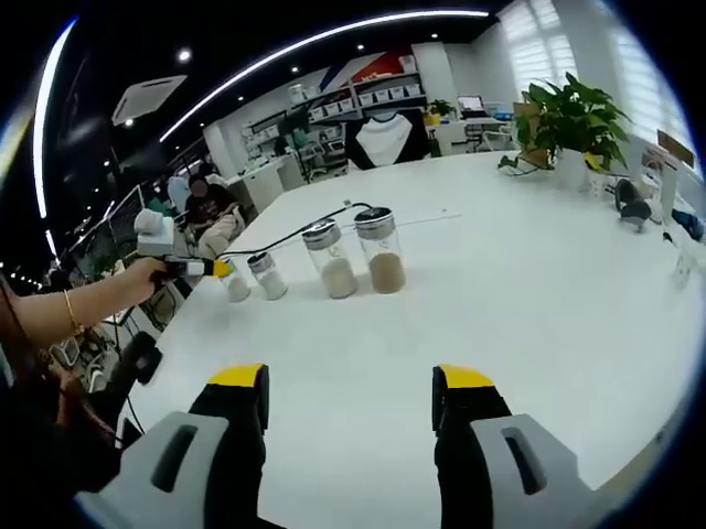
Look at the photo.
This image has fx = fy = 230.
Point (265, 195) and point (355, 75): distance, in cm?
332.7 cm
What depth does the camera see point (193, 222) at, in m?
1.940 m
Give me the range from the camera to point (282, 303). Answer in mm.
413 mm
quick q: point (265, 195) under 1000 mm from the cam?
nope
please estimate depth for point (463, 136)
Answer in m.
3.433 m
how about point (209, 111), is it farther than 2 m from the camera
yep
